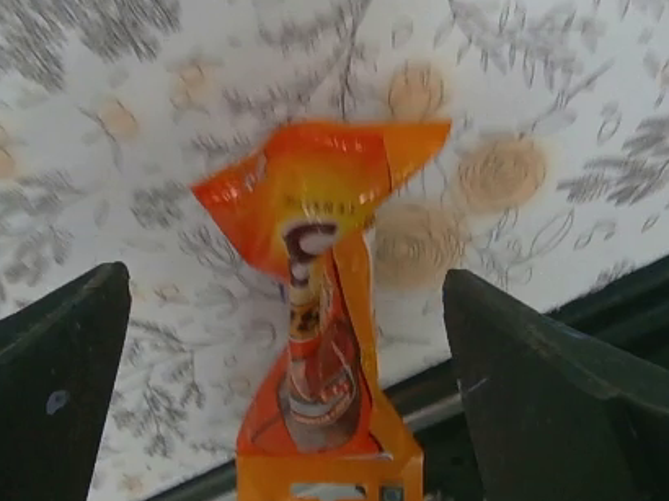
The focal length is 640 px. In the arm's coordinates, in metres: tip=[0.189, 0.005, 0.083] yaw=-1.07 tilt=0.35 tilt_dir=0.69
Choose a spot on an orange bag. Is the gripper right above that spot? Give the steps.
Orange bag: pixel (294, 204)
Spot straight below the gripper: (291, 226)
Gap right in the image ≈ 0.001 m
Gap up in the image ≈ 0.005 m
Image right, in the arm's axes = (cos(yaw), sin(yaw)) = (cos(-1.07), sin(-1.07)) = (0.480, -0.877)
Image up, in the arm's axes = (-sin(yaw), cos(yaw)) = (0.877, 0.480)
Move = gap right * image right + gap up * image up = 0.001 * (0.480, -0.877) + 0.005 * (0.877, 0.480) = (0.005, 0.002) m
Goal = tip + move = (0.189, 0.005) + (0.005, 0.002) = (0.194, 0.007) m
Distance to move = sqrt(0.005^2 + 0.002^2) = 0.005 m
Lined up (within 0.02 m)? 0.005 < 0.02, so yes
